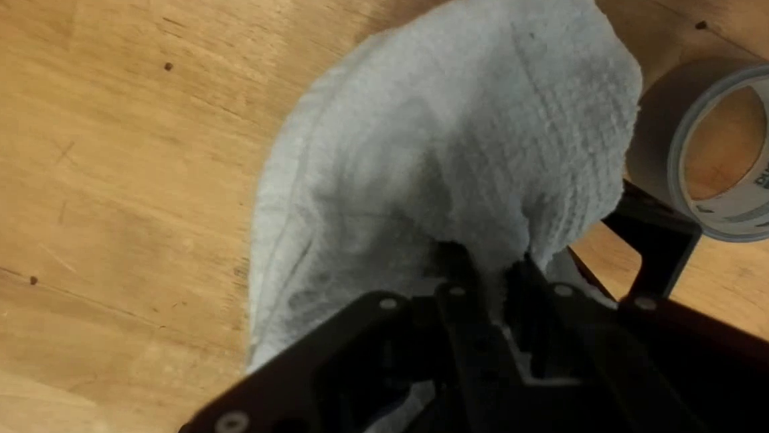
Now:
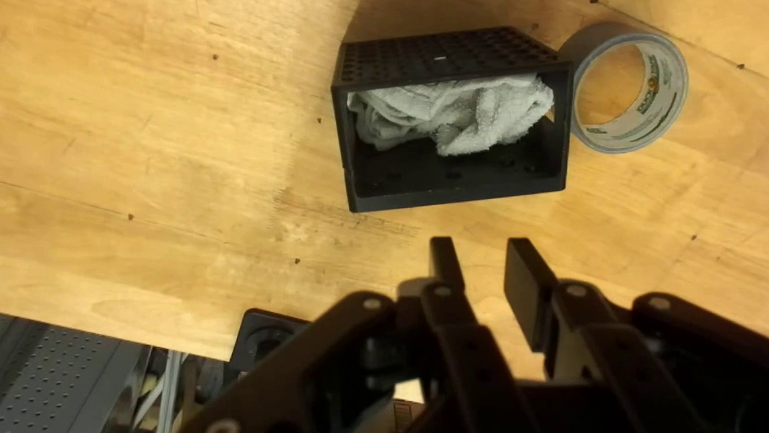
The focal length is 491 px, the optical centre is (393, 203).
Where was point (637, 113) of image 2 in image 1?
[756, 188]
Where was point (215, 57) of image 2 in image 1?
[167, 67]
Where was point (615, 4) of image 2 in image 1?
[730, 33]
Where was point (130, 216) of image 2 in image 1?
[33, 280]
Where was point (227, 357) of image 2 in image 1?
out of view
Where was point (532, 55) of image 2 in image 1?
moved
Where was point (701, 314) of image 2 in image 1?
on the gripper
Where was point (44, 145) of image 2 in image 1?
out of view
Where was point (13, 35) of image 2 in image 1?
out of view
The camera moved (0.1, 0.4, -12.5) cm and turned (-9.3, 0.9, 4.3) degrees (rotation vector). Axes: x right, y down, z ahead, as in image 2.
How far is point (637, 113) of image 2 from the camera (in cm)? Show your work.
Match in image 1: (756, 188)
Lens distortion: small
Without the rotation = (756, 188) rotated by (9.3, -0.9, -4.3) degrees = (747, 80)
Disparity in x = 747 - 637 = 110 px
Pixels from centre = 747 - 393 = 354 px
Depth = (focal length · move right - pixels from centre · move ahead) / disparity = (491 · 0.1 - 354 · (-12.5)) / 110 = (49.1 - (-4425)) / 110 = 4474.1 / 110 = 40.7 cm
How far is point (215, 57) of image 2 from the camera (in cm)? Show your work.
Match in image 1: (167, 67)
Lens distortion: small
Without the rotation = (167, 67) rotated by (9.3, -0.9, -4.3) degrees = (131, -6)
Disparity in x = 131 - 215 = -84 px
Pixels from centre = 131 - 393 = -262 px
Depth = (focal length · move right - pixels from centre · move ahead) / disparity = (491 · 0.1 - (-262) · (-12.5)) / (-84) = (49.1 - 3275) / (-84) = -3225.9 / (-84) = 38.4 cm
